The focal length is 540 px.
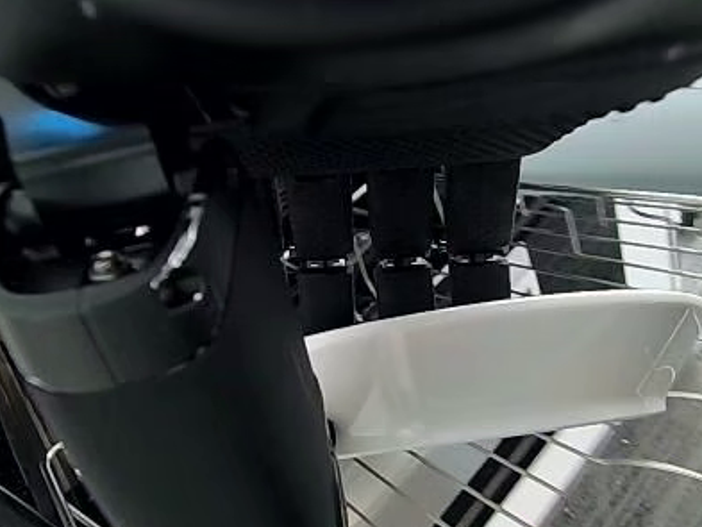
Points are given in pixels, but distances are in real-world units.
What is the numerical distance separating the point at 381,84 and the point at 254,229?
0.070 ft

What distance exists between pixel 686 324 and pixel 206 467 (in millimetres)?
113

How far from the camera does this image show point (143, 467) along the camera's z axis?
0.199 ft

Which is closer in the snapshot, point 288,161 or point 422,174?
point 288,161

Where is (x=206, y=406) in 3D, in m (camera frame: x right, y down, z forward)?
(-0.016, 0.016, 0.059)

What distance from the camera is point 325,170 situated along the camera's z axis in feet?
0.314

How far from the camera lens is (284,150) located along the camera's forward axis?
0.081 metres

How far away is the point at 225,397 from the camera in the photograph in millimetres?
59

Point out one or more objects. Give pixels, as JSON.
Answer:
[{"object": "flat white plastic dish", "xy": [504, 370]}]

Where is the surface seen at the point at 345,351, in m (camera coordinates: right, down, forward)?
(-0.001, 0.018, 0.109)

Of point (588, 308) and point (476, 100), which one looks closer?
point (476, 100)

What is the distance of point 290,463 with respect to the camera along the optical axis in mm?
70

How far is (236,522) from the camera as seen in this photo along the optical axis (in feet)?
0.227

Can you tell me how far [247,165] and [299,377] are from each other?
0.029 metres

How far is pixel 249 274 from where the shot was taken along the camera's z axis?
60 mm

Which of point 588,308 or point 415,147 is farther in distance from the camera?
point 588,308

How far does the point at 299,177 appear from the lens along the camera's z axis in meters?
0.108

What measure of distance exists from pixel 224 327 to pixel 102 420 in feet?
0.056
